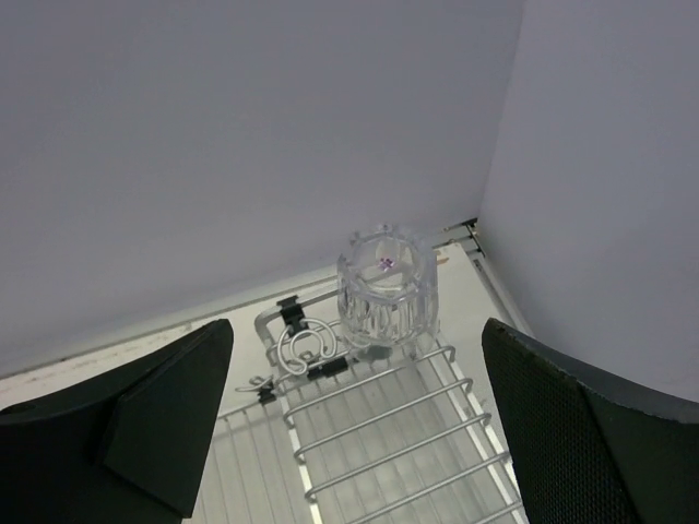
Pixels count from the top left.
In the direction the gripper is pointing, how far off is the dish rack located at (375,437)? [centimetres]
10.1

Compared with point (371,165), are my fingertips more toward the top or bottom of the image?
bottom

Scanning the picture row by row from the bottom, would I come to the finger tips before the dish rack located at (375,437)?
no

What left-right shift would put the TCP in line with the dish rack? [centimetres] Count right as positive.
2.3

